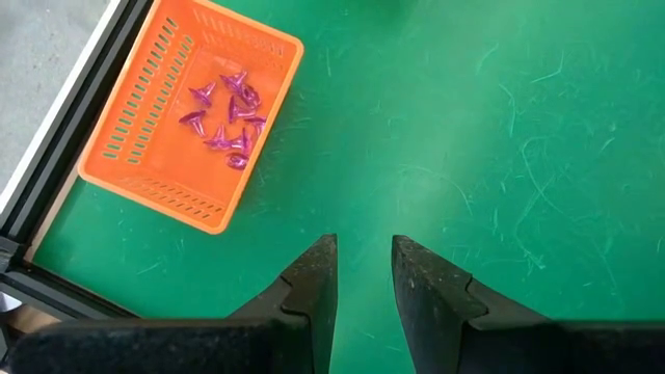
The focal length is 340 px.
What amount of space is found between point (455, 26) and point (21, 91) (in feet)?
4.595

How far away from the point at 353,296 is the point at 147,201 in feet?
0.592

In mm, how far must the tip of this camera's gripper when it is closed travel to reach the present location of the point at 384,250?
192

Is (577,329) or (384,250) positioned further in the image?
(384,250)

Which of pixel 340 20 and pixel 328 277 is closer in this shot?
pixel 328 277

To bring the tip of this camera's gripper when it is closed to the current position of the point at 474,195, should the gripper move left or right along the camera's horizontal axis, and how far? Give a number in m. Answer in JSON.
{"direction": "right", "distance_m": 0.114}

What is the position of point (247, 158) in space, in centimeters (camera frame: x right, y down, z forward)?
(-7.5, -2.8, 28.7)

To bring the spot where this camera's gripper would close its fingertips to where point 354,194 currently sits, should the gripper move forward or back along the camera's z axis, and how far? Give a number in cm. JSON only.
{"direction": "forward", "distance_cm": 18.7}

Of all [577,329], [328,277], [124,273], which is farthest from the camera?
[124,273]

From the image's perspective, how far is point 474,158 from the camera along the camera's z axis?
301mm

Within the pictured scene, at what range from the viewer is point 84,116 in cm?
27.9

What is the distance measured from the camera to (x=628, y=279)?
11.85 inches

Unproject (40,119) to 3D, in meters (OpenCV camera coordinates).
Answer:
(-0.968, -0.232, 1.092)

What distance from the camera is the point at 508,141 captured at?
302 mm

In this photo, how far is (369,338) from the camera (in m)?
0.293

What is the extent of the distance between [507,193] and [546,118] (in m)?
0.078

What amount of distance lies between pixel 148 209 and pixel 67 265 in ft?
0.276

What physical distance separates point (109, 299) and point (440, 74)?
35.2cm

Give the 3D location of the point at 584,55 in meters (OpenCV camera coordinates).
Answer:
(0.230, -0.125, 0.307)

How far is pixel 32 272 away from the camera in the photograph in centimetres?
27.7

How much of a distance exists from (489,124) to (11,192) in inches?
16.43

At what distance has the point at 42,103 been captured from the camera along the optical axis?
1.094 metres

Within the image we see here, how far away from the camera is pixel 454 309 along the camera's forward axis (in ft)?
0.206

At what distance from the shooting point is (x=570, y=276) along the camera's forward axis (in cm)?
30.0

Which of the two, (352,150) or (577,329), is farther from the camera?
(352,150)

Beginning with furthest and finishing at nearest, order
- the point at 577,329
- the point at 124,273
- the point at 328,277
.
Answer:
the point at 124,273 → the point at 328,277 → the point at 577,329

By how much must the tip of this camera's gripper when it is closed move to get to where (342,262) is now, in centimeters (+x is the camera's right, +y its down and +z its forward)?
(-0.4, 4.3, 18.5)
